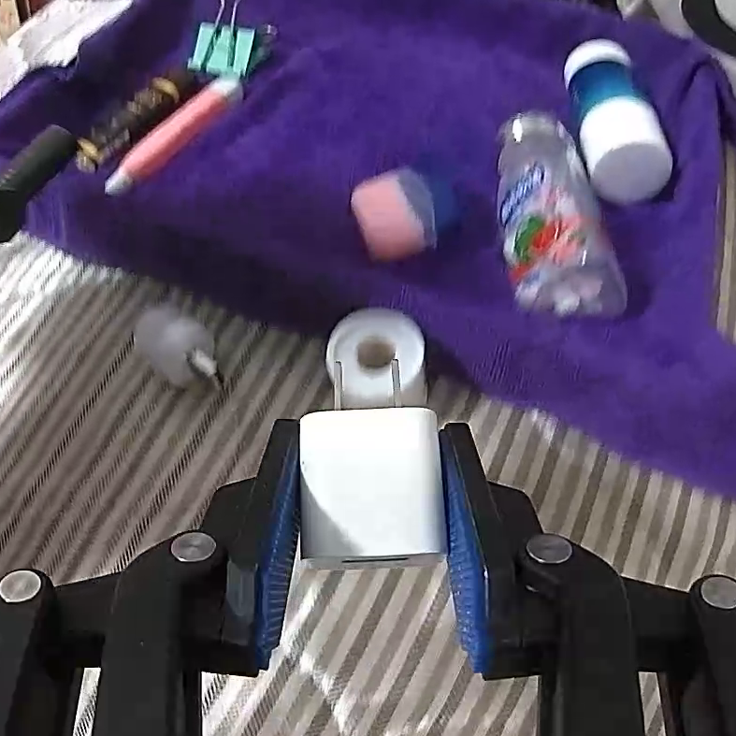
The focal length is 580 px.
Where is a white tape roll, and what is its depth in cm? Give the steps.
Position in the image: (368, 341)
Opposite edges: (326, 360), (423, 356)
Size in pixels = sqrt((423 - 326)^2 + (360 - 356)^2) = 97 px
Real size ≈ 2.8 cm
Distance = focal length * real size / size in pixels = 580 * 2.8 / 97 = 16.7 cm
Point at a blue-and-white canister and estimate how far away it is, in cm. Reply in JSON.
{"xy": [627, 155], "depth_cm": 20.6}
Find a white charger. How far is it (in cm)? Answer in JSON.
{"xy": [372, 468], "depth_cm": 10.1}
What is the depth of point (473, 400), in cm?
18.7
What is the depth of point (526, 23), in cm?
27.6
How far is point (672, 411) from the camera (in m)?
0.146
